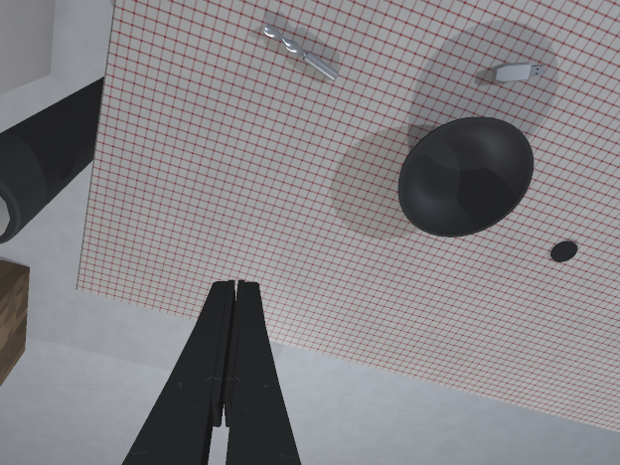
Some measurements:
The side-to-side move that centers the gripper on the bowl seen at (465, 176) is 19.0 centimetres to the right.
The side-to-side move that centers the gripper on the surface at (312, 187) is 4.8 centimetres to the right.
The side-to-side move that centers the gripper on the plug seen at (517, 72) is 20.6 centimetres to the right.
The side-to-side move that centers the gripper on the coin seen at (563, 251) is 31.2 centimetres to the right.
The side-to-side move that centers the gripper on the drill bit seen at (300, 52) is 3.0 centimetres to the right.
